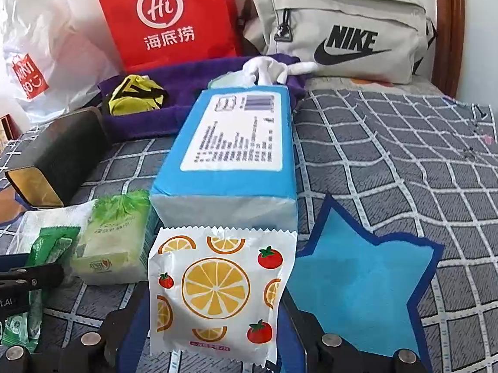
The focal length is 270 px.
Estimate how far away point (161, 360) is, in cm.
14.4
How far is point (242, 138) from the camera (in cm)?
17.8
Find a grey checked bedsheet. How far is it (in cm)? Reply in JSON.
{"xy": [421, 166], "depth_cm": 19.8}
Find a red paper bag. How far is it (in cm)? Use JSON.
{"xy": [168, 0], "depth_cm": 34.0}
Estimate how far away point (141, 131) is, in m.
0.313
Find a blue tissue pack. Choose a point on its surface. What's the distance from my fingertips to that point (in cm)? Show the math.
Where the fingertips would meet: at (213, 293), depth: about 12.9 cm
Blue tissue pack: at (228, 168), depth: about 16.0 cm
Ahead = object depth - fingertip depth = 16.0 - 12.9 = 3.1 cm
Right of the fingertips: about 0.9 cm
Down from the fingertips: about -6.8 cm
Total distance = sqrt(ahead^2 + right^2 + down^2) = sqrt(3.1^2 + 0.9^2 + (-6.8)^2) = 7.5 cm
